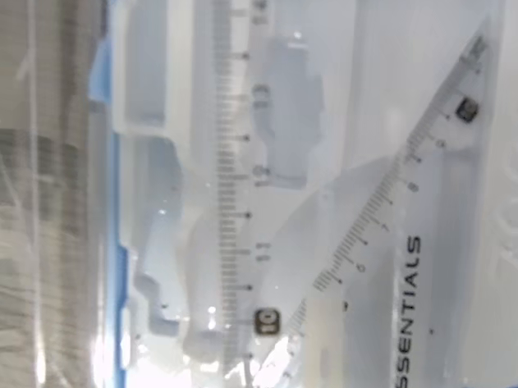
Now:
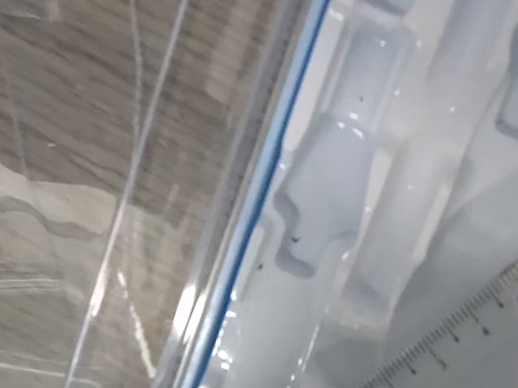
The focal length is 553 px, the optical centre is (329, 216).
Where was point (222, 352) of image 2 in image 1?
out of view
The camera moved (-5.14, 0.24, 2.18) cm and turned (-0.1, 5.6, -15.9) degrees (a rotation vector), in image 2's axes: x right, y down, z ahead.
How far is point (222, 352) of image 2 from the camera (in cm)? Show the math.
Same point in image 1: out of view, so can't triangulate
Estimated depth ≈ 11.2 cm
